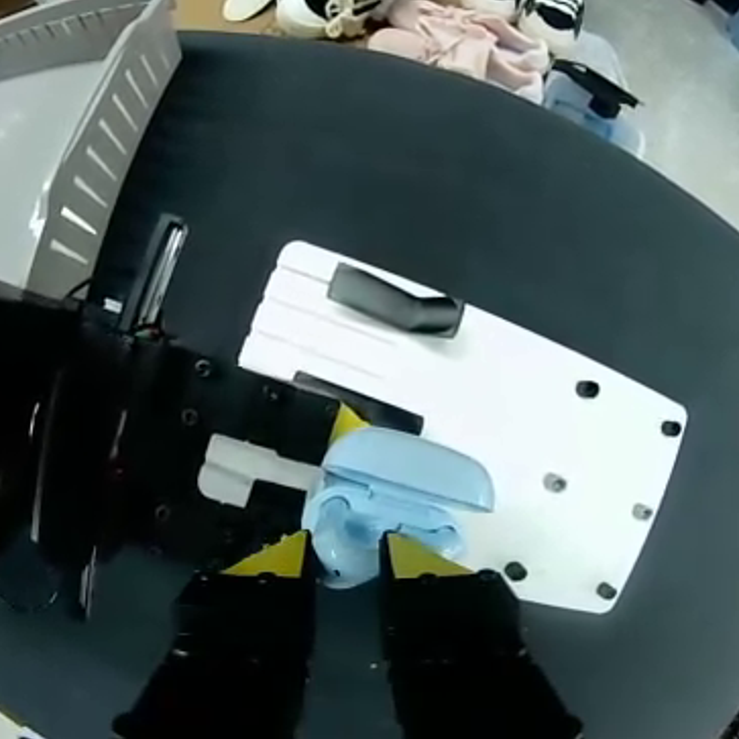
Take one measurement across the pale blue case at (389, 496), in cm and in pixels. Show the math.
Actual size ≈ 5.0 cm
Edge pixels: (301, 522), (483, 469)
Size in the image = √((483 − 301)² + (522 − 469)²) = 190 px
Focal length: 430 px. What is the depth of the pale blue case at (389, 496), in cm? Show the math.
Distance = focal length × actual size / size in the image = 430 × 5.0 / 190 = 11.3 cm
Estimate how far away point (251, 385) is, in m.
0.117
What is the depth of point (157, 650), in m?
0.242
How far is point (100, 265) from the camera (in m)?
0.250
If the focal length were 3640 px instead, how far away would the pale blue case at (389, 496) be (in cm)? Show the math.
Distance = focal length × actual size / size in the image = 3640 × 5.0 / 190 = 95.8 cm
